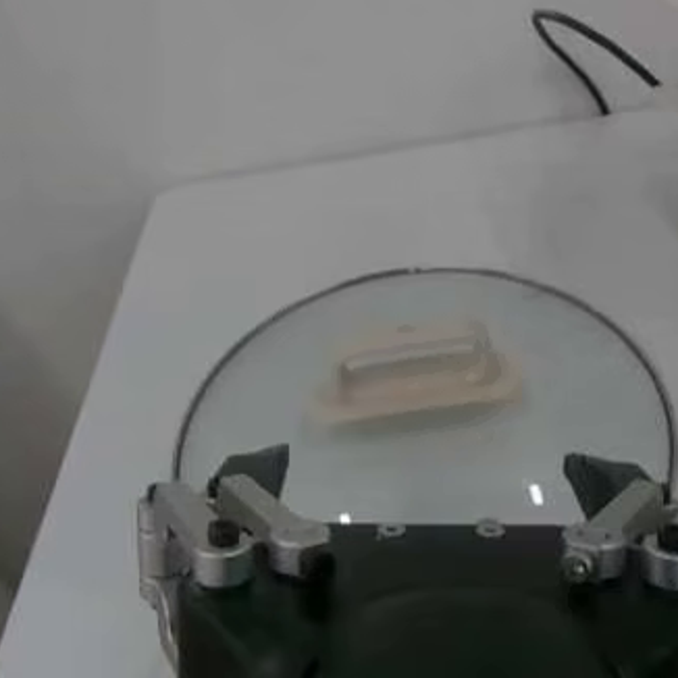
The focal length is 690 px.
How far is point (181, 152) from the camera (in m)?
0.65
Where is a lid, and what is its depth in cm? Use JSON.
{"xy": [433, 379], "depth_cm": 37.3}
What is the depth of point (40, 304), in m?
0.72
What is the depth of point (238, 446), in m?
0.40
